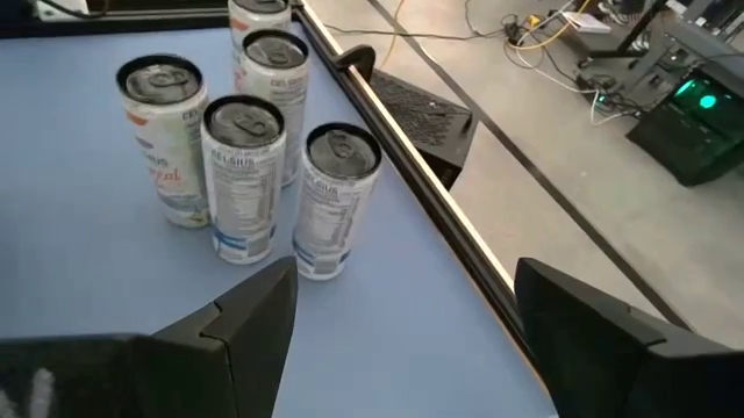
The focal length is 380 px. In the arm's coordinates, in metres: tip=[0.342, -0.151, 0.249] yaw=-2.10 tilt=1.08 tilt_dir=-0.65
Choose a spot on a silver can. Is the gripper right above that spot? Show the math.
Silver can: pixel (158, 79)
Going straight down, the gripper lands: below the picture
Error right in the picture ≈ -0.150 m
Error up in the picture ≈ 0.177 m
Picture right, in the arm's axes = (cos(yaw), sin(yaw)) = (cos(-2.10), sin(-2.10)) = (-0.505, -0.863)
Picture up, in the arm's axes = (-sin(yaw), cos(yaw)) = (0.863, -0.505)
Move = error right × picture right + error up × picture up = -0.150 × (-0.505, -0.863) + 0.177 × (0.863, -0.505) = (0.229, 0.040) m
New position = tip + move = (0.342, -0.151) + (0.229, 0.040) = (0.571, -0.111) m
Length of the move = √(0.229² + 0.040²) = 0.232 m
Lined up (within 0.02 m)? 0.232 ≥ 0.02, so no
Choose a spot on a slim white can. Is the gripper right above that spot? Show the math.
Slim white can: pixel (342, 156)
Going straight down, the gripper lands: below the picture
Error right in the picture ≈ -0.018 m
Error up in the picture ≈ 0.137 m
Picture right, in the arm's axes = (cos(yaw), sin(yaw)) = (cos(-2.10), sin(-2.10)) = (-0.505, -0.863)
Picture up, in the arm's axes = (-sin(yaw), cos(yaw)) = (0.863, -0.505)
Move = error right × picture right + error up × picture up = -0.018 × (-0.505, -0.863) + 0.137 × (0.863, -0.505) = (0.127, -0.054) m
New position = tip + move = (0.342, -0.151) + (0.127, -0.054) = (0.469, -0.205) m
Length of the move = √(0.127² + (-0.054)²) = 0.138 m
Lined up (within 0.02 m)? 0.138 ≥ 0.02, so no
